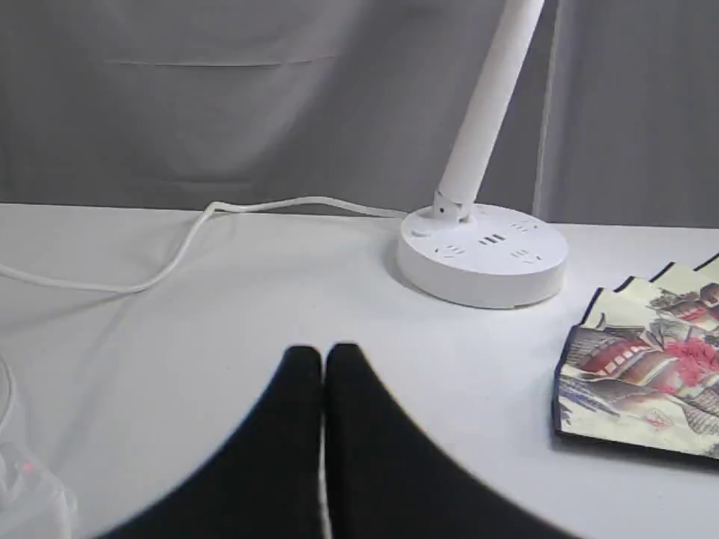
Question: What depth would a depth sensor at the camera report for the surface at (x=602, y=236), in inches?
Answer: 26.8

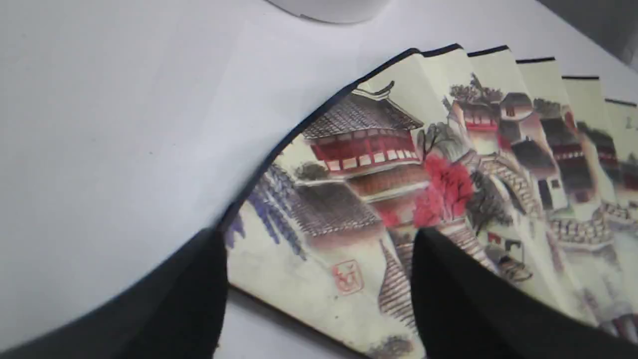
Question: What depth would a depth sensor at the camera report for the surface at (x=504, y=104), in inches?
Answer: 12.2

